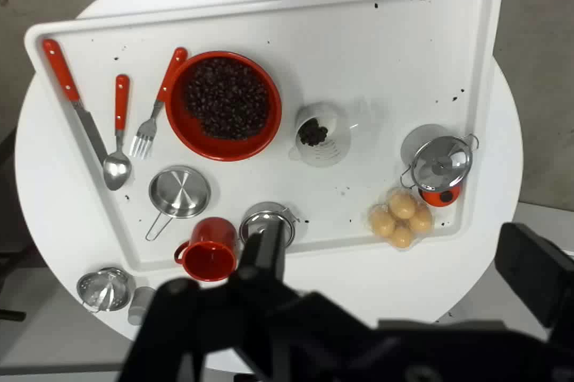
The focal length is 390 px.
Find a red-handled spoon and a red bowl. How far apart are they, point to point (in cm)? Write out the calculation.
Red-handled spoon: at (120, 119), depth ≈ 59.5 cm
Red bowl: at (209, 146), depth ≈ 59.4 cm
Difference across the image ≈ 14.1 cm
Depth difference = 59.5 − 59.4 = 0.1 cm
Total distance = √(difference across the image² + depth difference²) = √(14.1² + 0.1²) = 14.1 cm
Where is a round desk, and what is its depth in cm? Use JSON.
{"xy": [390, 281], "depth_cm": 79.4}
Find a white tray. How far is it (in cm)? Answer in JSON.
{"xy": [348, 59], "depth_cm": 57.5}
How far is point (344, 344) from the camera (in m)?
0.083
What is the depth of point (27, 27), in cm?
119.9
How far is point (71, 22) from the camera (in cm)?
50.5
